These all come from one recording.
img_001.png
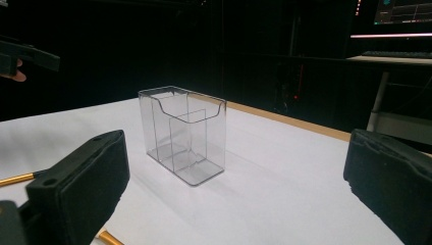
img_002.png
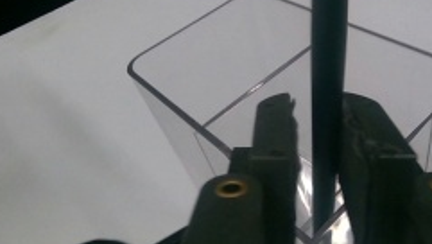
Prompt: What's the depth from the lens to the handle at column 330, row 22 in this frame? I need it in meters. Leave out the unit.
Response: 0.07

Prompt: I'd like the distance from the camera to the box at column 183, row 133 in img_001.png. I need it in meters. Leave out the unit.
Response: 0.26

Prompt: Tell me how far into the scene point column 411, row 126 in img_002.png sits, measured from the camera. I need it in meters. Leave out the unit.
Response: 0.12

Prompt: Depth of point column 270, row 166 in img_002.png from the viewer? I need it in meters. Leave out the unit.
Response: 0.07

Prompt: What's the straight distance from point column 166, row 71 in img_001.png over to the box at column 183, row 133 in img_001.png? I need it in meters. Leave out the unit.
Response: 1.14

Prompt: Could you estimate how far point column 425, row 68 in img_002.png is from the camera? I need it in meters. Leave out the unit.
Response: 0.11

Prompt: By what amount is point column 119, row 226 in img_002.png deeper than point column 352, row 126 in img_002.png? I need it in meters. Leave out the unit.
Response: 0.15

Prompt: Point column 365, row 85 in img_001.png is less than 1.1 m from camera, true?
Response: no

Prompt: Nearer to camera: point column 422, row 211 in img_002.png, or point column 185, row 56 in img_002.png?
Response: point column 422, row 211 in img_002.png

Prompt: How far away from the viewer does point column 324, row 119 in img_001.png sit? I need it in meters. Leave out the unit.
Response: 1.75

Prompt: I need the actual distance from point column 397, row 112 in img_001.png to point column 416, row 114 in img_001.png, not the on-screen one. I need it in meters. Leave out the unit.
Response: 0.09

